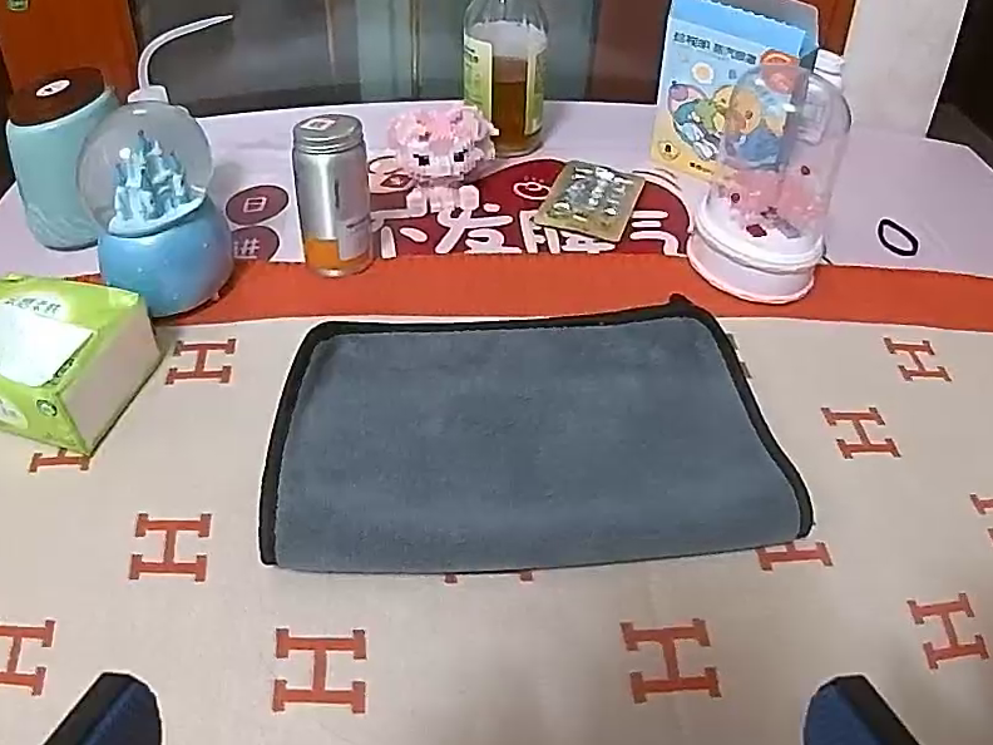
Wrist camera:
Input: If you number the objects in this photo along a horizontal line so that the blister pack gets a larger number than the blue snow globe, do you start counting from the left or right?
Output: Left
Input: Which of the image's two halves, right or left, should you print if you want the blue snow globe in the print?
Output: Left
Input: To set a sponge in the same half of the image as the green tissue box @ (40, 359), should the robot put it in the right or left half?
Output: Left
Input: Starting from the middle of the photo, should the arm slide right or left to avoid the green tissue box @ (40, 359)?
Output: Right
